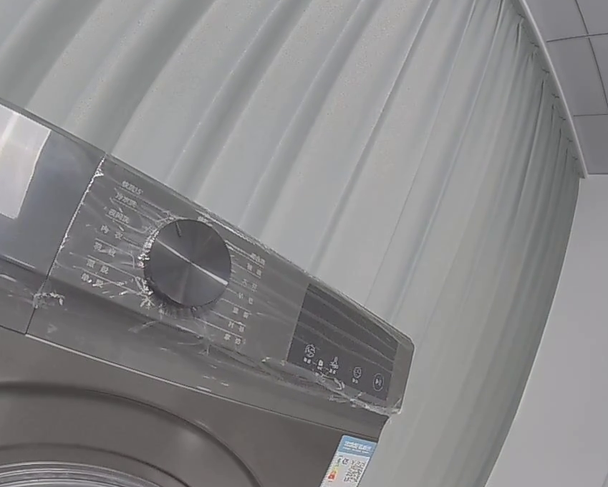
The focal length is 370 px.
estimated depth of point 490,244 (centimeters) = 162.5
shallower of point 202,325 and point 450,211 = point 202,325
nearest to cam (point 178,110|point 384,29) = point 178,110
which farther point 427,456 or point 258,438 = point 427,456
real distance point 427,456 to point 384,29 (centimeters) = 169.3
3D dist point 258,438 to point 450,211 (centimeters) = 129.8
